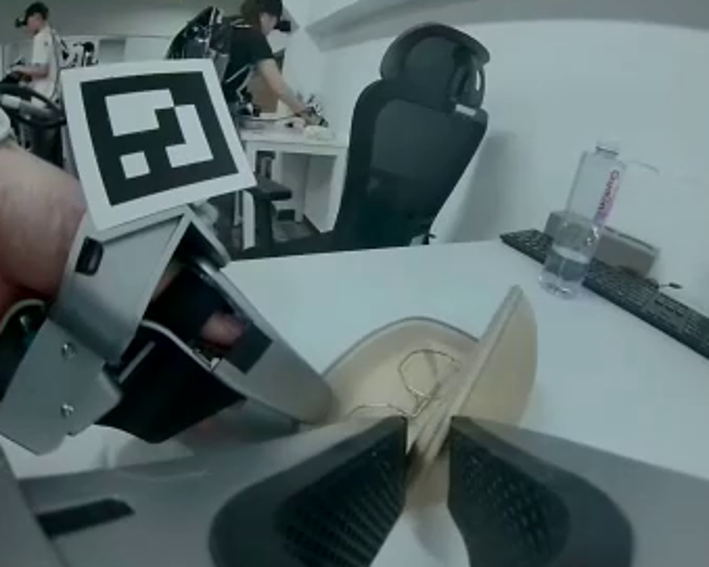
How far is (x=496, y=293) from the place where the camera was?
15.07 inches

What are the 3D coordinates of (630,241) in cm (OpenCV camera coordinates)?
(55.7, -8.2, 48.8)

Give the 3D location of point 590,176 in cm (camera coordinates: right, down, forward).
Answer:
(29.4, -13.6, 31.5)

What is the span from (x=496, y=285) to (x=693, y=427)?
11.46 inches

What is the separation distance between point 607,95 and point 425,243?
62.9cm

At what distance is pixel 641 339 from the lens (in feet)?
0.994

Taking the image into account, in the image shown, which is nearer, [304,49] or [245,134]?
[245,134]

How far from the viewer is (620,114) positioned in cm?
50.8

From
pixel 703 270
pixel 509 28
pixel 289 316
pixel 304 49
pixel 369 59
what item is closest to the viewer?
pixel 289 316

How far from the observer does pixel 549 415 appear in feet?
0.701

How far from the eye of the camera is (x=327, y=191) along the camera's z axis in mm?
2150

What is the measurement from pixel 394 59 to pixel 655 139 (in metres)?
0.605

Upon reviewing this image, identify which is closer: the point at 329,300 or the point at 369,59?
the point at 329,300

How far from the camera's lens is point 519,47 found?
0.711 meters

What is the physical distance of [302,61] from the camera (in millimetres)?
2196

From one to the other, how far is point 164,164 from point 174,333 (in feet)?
0.221

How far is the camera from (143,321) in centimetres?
12.5

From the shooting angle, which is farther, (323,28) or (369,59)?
(323,28)

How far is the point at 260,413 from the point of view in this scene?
0.213 metres

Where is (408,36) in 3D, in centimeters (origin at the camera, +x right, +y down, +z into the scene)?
(8.9, -51.6, 55.1)

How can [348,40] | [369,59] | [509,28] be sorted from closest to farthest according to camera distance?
[509,28] → [369,59] → [348,40]

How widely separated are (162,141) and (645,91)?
858 millimetres

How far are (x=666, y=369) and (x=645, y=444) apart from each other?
5.88 inches
